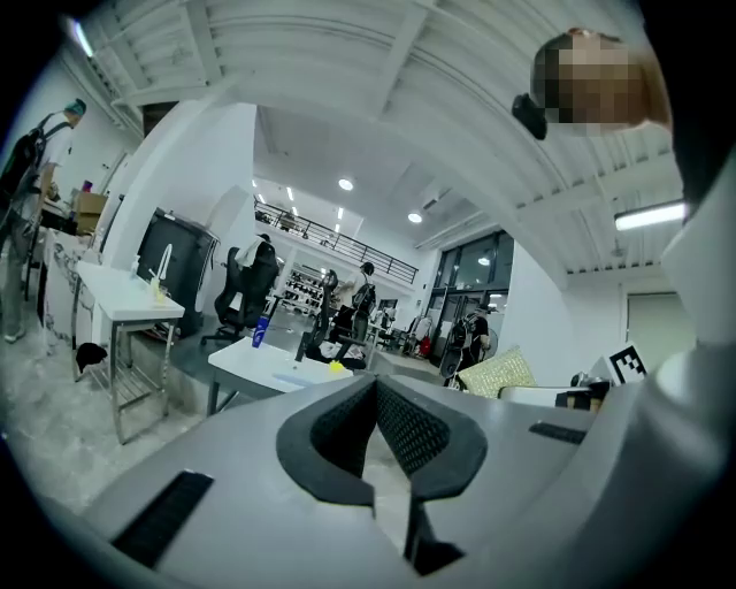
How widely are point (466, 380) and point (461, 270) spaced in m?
6.210

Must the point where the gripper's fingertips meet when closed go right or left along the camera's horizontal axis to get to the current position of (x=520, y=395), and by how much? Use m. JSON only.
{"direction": "right", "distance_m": 0.164}

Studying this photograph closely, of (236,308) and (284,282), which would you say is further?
(284,282)

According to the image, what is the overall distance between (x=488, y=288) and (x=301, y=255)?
639.0cm

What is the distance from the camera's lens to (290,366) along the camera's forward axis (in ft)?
2.780

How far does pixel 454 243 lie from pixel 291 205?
6.551 meters

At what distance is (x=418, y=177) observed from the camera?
4.510 metres

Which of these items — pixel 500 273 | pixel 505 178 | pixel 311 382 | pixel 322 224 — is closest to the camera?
pixel 311 382

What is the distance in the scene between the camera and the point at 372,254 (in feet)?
23.091

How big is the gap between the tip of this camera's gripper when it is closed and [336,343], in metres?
1.377

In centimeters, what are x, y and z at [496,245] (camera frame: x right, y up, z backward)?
(374.3, 140.8, -446.8)

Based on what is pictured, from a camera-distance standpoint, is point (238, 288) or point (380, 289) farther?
point (380, 289)

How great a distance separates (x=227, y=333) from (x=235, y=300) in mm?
516

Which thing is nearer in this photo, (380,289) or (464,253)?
(464,253)

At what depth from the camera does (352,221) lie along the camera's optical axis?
6938 millimetres

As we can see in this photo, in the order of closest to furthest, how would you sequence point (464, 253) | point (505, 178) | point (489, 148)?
point (489, 148), point (505, 178), point (464, 253)

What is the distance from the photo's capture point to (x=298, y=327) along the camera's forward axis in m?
3.849

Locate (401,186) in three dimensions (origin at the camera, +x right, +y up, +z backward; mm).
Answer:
(983, 3425, -5075)

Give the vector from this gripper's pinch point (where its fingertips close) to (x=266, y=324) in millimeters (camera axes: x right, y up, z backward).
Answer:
(-599, -130, -768)

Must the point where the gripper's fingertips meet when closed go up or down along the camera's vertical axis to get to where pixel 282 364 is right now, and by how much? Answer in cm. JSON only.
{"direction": "down", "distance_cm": 33.2}

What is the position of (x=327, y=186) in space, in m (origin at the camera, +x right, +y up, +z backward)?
(-1.684, 4.013, -5.891)

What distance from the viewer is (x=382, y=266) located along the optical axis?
7132 millimetres

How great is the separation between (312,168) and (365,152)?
2153 mm

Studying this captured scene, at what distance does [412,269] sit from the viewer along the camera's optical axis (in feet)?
24.133

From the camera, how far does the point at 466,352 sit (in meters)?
2.270

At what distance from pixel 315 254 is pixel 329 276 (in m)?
5.294

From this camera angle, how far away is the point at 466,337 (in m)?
2.234
